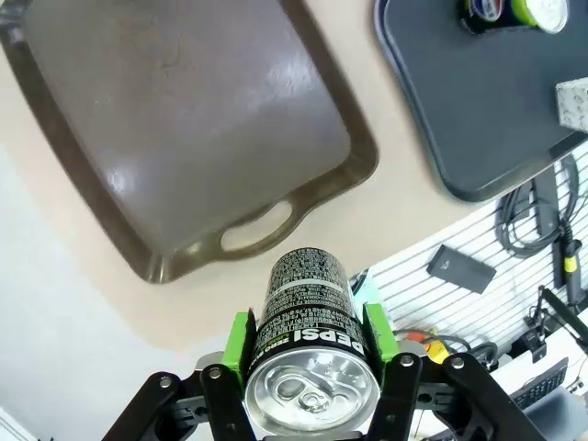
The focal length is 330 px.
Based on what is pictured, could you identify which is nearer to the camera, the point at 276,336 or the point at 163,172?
the point at 276,336

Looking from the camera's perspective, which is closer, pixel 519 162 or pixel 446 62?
pixel 446 62

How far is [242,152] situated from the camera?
317mm

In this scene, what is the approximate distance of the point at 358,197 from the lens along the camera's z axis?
1.129ft

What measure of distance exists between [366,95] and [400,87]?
3.6cm

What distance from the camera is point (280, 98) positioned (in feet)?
0.975

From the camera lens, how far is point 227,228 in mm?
349

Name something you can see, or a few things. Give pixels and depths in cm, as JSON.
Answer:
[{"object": "can", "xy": [308, 313], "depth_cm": 12.5}]

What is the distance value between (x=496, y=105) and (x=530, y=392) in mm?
837

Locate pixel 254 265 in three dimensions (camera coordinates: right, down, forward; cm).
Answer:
(-4.5, 4.6, 37.2)

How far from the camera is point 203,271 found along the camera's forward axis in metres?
0.375

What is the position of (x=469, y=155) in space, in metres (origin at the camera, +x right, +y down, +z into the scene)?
(0.194, -0.077, 0.329)

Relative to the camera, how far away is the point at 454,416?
92 mm

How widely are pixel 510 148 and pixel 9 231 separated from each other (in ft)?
2.287

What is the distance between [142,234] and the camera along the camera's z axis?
349 mm

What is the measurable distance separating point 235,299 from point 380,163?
9.06 inches

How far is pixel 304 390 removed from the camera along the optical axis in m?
0.105

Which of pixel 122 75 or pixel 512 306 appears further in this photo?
pixel 512 306
